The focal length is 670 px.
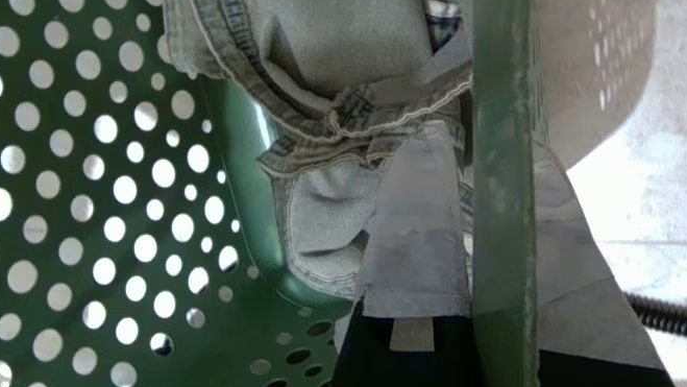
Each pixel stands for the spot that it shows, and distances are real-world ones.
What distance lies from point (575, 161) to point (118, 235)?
0.40m

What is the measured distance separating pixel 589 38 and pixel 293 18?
0.29 m

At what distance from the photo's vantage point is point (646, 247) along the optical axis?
1.967ft

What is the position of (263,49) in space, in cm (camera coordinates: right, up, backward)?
(-4.9, 8.8, -41.3)

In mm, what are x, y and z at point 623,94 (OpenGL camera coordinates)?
(244, 87, -562)

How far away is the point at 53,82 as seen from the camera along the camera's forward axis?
12.98 inches

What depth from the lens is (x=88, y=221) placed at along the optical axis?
345 mm

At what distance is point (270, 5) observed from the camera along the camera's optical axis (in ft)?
1.32

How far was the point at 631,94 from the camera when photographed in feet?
1.84

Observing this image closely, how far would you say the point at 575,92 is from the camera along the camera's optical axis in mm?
571

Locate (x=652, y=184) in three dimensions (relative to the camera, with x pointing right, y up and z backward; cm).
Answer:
(27.4, 0.8, -57.4)

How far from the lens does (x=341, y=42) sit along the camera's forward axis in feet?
1.34

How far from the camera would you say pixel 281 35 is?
0.41 meters

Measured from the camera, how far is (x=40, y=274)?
32.0cm
